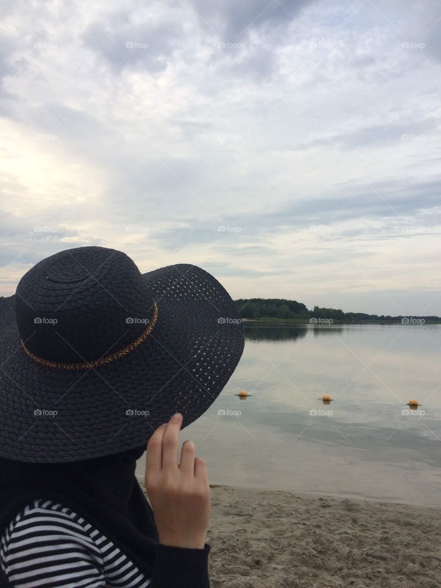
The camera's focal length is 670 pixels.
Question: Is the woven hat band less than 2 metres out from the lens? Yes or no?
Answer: Yes

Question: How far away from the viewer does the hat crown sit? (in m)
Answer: Approx. 0.895 metres

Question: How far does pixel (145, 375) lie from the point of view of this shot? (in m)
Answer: Approx. 0.924 metres

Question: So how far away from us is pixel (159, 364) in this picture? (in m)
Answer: Approx. 0.943 metres

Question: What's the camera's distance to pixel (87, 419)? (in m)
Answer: Approx. 0.876 metres

